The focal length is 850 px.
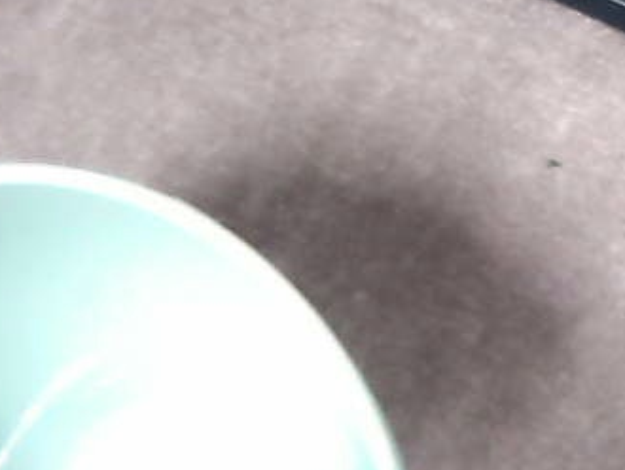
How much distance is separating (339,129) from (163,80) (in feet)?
0.132

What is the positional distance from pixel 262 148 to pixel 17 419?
2.81 inches

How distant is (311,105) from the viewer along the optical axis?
0.176m

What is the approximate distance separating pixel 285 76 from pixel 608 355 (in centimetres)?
8.5

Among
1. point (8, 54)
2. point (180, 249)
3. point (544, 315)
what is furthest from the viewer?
point (8, 54)

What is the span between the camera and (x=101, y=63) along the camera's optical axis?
7.58 inches

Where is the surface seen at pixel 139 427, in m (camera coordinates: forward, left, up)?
(0.171, 0.034, -0.038)

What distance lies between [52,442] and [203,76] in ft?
0.262

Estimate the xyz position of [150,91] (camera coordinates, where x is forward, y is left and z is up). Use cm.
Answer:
(18.8, 3.3, 3.0)

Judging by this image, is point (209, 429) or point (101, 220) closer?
point (101, 220)

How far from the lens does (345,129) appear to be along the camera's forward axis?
0.567ft

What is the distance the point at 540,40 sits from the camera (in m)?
0.164

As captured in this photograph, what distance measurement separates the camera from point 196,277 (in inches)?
5.64

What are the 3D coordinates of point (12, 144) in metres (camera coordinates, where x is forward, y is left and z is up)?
(0.196, 0.064, 0.019)

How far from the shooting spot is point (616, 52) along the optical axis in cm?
15.9

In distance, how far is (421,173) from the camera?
0.166 meters

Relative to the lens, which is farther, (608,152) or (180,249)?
(608,152)

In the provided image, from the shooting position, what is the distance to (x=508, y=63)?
16.5cm

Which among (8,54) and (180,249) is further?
(8,54)

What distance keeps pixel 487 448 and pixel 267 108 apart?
8.1 cm

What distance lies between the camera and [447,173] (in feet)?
0.541

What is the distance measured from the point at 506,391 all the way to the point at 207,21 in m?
0.098

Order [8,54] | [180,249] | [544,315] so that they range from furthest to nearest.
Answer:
[8,54]
[544,315]
[180,249]
